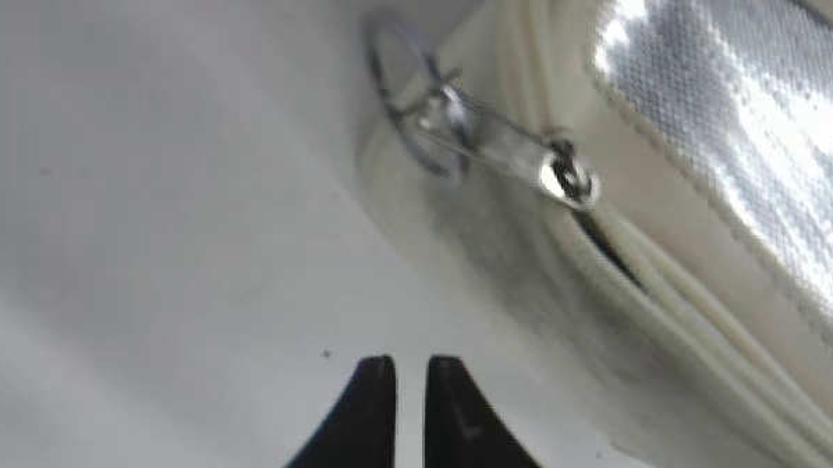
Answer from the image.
<question>to point at the track at pixel (605, 244) how must the gripper move in left right and up down</question>
<answer>29 millimeters right and 35 millimeters up</answer>
